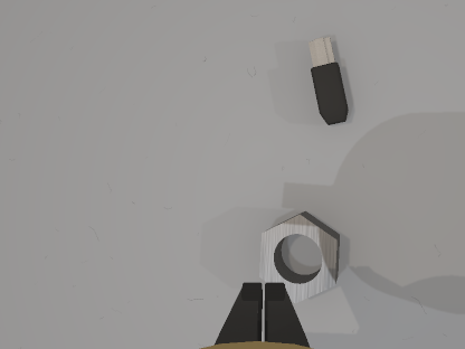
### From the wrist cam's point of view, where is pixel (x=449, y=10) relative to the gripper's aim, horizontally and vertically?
Translate 96 millimeters to the right and 94 millimeters up.

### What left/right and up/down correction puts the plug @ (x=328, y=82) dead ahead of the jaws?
32 millimeters to the right and 58 millimeters up.

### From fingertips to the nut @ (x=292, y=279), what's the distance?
Looks like 87 millimeters.

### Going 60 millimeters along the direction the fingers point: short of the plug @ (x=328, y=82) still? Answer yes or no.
Yes.

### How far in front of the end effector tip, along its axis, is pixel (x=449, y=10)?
115 millimeters or so.

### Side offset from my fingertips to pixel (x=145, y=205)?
72 millimeters to the left, roughly.

